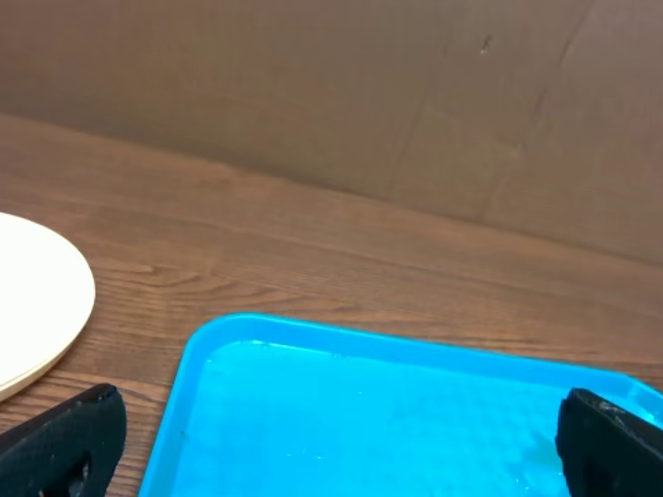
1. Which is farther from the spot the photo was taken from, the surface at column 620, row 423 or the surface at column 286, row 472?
surface at column 286, row 472
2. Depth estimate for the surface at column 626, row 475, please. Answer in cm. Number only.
7.3
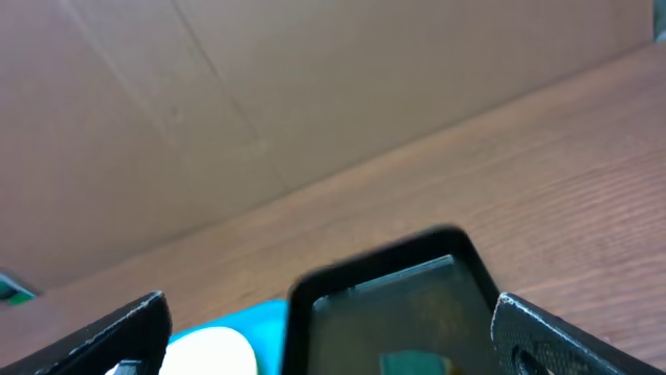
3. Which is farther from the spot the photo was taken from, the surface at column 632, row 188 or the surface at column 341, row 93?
surface at column 341, row 93
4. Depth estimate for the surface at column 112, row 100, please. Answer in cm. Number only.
58.3
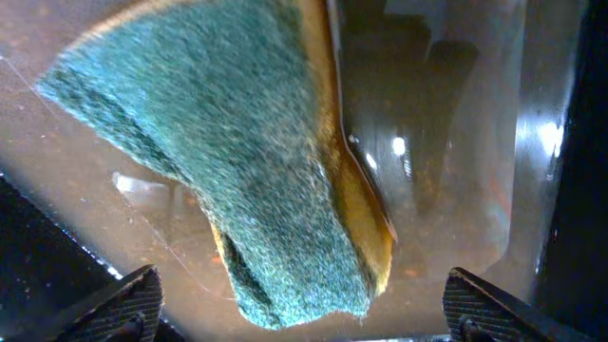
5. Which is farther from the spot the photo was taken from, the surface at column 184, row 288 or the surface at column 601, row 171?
surface at column 184, row 288
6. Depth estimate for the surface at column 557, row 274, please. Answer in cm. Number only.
10.3
